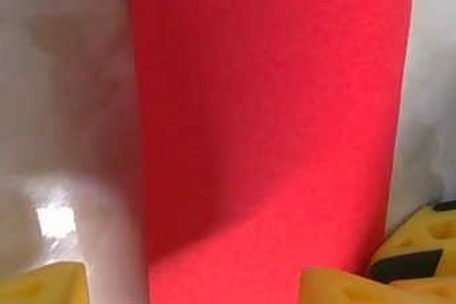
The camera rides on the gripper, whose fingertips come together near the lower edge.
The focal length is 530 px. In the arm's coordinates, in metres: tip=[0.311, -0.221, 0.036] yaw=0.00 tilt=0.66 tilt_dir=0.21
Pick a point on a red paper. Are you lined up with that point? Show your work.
Red paper: at (269, 42)
Where the gripper would land if lowered straight down: (129, 233)
Error right in the image: about 0.031 m
Error up in the image: about 0.039 m
Image right, in the arm's axes = (cos(yaw), sin(yaw)) = (cos(0.00), sin(0.00)) = (1.000, 0.000)
Image up, in the arm's axes = (-sin(yaw), cos(yaw)) = (0.000, 1.000)
Move = error right * image right + error up * image up = 0.031 * (1.000, 0.000) + 0.039 * (0.000, 1.000) = (0.031, 0.039) m
New position = tip + move = (0.311, -0.221) + (0.031, 0.039) = (0.342, -0.182) m
Distance to move = sqrt(0.031^2 + 0.039^2) = 0.050 m
Lined up (within 0.02 m)? 0.050 >= 0.02, so no
